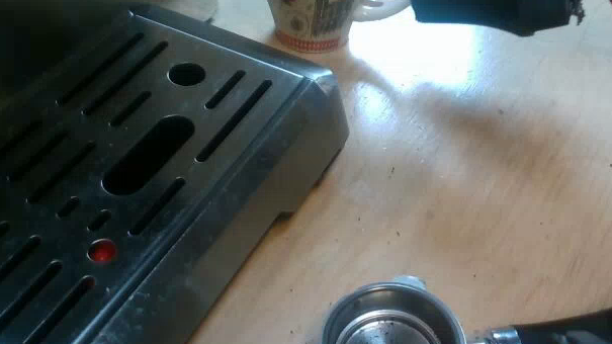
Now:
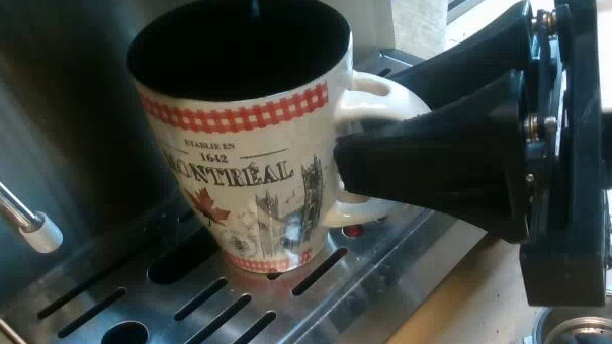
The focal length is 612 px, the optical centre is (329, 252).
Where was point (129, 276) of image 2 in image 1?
out of view
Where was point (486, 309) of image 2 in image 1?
[279, 306]
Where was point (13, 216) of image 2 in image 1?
out of view
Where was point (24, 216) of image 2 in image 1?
out of view
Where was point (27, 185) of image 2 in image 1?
out of view
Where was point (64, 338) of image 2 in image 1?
out of view
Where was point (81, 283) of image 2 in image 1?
out of view
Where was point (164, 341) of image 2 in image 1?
out of view
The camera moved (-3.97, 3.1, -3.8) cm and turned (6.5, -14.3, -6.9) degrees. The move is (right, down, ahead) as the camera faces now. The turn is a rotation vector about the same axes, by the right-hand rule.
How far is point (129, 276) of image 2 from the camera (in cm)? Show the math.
Same point in image 1: out of view, so can't triangulate
Depth ≈ 28.3 cm
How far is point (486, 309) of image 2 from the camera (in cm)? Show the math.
Same point in image 1: (279, 306)
Lens distortion: small
With the camera's turn undone = (279, 306) rotated by (-6.5, 14.3, 6.9) degrees = (422, 381)
Parallax in y = 381 - 309 = 72 px
Pixels from centre = 381 - 252 = 129 px
Depth = (focal length * move down - pixels from centre * move ahead) / parallax = (612 * 3.1 - 129 * (-3.8)) / 72 = (1897.2 - (-490.2)) / 72 = 2387.4 / 72 = 33.2 cm
